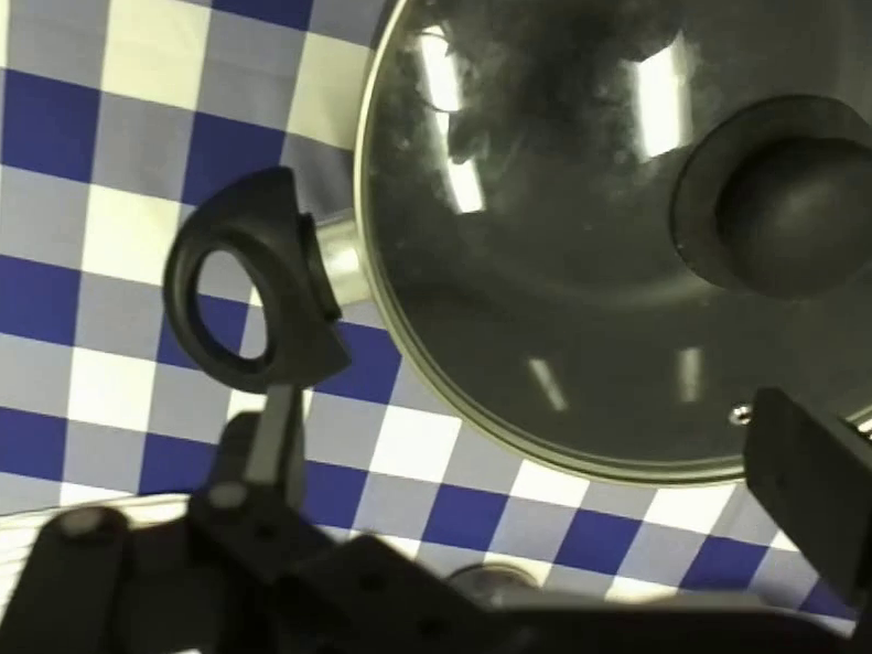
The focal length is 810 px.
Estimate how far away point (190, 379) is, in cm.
41.7
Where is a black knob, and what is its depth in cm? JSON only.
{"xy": [807, 196], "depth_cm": 20.7}
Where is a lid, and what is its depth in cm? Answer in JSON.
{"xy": [714, 160], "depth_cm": 23.0}
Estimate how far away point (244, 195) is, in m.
0.270
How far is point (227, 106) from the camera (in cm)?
35.2
